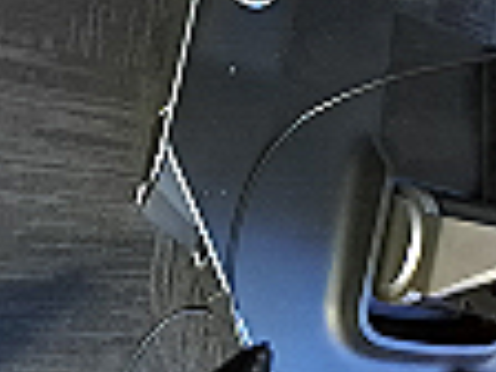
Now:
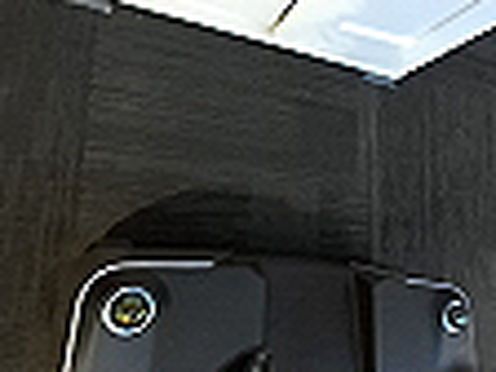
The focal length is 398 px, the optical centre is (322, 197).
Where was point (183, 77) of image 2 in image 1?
out of view
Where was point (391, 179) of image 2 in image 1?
out of view
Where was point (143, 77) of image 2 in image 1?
out of view
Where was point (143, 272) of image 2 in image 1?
out of view
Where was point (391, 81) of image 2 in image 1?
out of view
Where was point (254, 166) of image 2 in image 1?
out of view
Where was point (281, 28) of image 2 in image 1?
out of view
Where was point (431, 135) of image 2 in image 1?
out of view
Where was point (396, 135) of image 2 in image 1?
out of view
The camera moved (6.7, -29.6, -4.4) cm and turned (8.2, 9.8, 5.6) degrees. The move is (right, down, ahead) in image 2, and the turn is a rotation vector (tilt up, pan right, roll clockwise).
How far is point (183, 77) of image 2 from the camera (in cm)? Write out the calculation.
Match in image 1: out of view, so can't triangulate
Depth by eye ≈ 83.3 cm
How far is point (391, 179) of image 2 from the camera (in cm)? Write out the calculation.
Match in image 1: out of view, so can't triangulate
Depth by eye ≈ 107.8 cm
